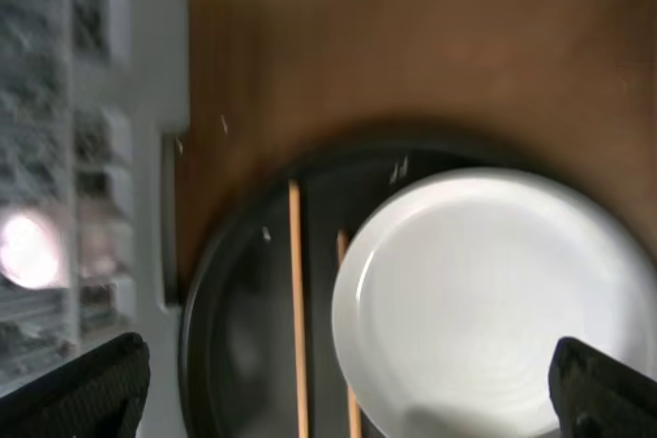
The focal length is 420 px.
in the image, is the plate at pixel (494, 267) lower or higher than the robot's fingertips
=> higher
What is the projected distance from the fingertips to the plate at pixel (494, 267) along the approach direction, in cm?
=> 15.2 cm
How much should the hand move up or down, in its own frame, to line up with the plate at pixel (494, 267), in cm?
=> down by 7.6 cm
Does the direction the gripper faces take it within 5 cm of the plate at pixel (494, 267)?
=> nope
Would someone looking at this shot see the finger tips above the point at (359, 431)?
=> yep
